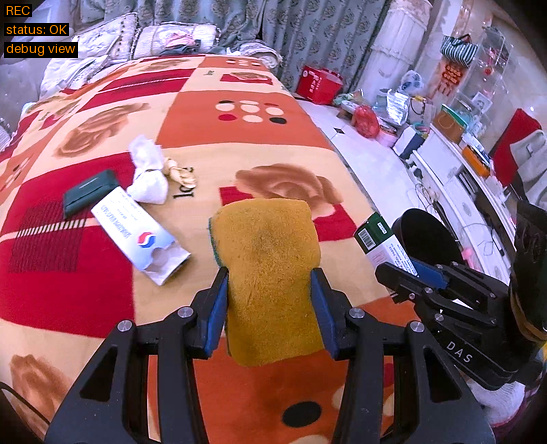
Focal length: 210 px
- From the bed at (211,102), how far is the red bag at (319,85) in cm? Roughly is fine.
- 178 cm
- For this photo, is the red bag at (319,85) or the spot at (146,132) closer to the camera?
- the spot at (146,132)
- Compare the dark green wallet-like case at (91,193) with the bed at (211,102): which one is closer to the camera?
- the dark green wallet-like case
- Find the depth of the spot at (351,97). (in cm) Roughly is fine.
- 174 cm
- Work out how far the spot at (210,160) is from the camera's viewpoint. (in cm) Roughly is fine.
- 28 cm
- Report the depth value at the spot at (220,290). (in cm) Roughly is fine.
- 10 cm
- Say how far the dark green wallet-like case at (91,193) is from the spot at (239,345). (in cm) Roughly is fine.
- 25 cm
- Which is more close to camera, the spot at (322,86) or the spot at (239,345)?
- the spot at (239,345)
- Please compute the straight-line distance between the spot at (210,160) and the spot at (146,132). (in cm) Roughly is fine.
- 15 cm
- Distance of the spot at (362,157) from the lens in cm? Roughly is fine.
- 139 cm
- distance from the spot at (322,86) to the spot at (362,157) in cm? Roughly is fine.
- 92 cm
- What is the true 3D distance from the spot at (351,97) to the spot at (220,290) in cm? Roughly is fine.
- 225 cm
